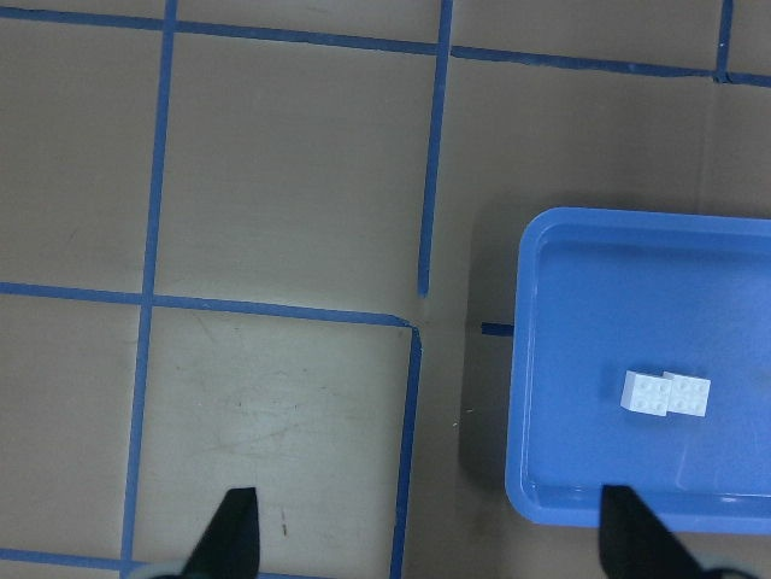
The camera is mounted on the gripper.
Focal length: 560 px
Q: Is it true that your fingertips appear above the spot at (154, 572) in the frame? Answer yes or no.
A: Yes.
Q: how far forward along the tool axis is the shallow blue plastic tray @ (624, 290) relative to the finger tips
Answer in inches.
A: Roughly 13.4in ahead of the tips.
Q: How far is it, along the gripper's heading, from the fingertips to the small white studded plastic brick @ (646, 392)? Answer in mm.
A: Roughly 314mm ahead of the tips.
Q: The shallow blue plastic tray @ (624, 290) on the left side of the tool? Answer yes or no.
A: No.
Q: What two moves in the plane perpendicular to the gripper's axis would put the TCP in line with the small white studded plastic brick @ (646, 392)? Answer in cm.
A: Shift 20.6cm right and 6.5cm down.
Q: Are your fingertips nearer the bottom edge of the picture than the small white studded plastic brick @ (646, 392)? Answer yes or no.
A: Yes.
